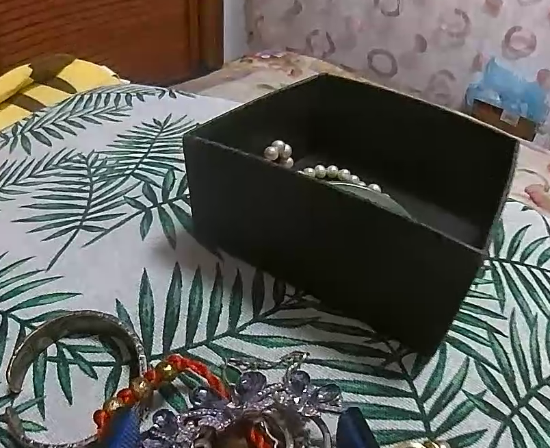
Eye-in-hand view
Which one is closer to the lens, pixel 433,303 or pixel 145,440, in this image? pixel 145,440
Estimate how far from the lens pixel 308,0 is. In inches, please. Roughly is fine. 77
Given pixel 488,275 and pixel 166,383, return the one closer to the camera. pixel 166,383
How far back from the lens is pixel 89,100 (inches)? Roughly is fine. 15
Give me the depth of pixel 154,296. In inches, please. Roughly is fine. 7
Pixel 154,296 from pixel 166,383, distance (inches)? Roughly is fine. 2
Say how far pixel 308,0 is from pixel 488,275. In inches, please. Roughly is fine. 83
